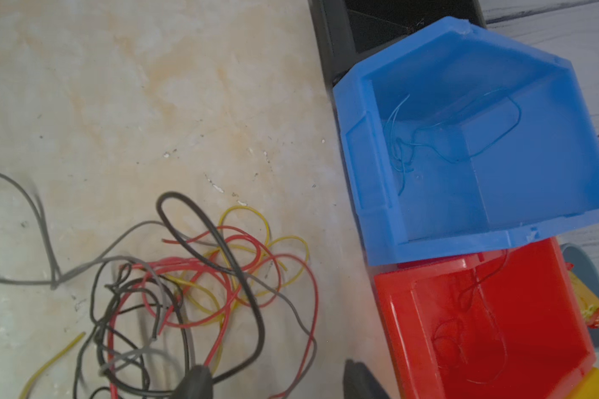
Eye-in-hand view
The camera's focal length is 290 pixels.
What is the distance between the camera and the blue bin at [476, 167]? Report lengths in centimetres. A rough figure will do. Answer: 35 cm.
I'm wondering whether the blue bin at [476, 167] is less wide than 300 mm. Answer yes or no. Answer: Yes.
